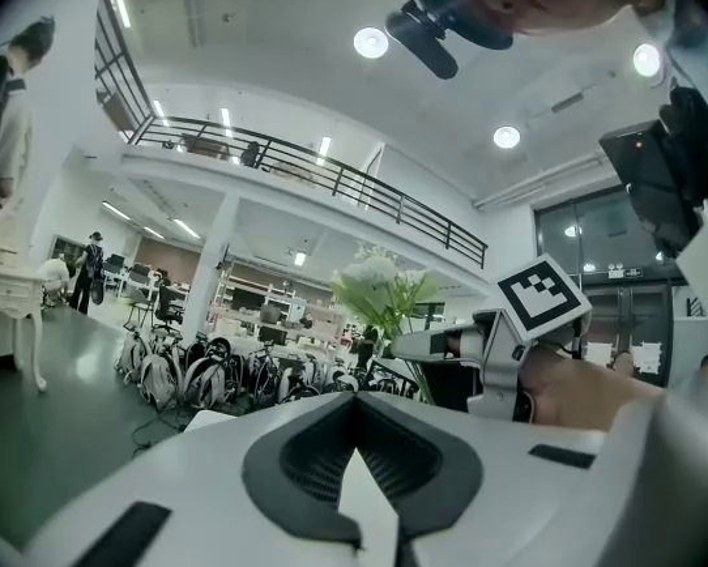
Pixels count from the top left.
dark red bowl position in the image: No dark red bowl visible
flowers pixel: x=379, y=290
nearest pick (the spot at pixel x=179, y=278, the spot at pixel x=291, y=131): The spot at pixel x=291, y=131
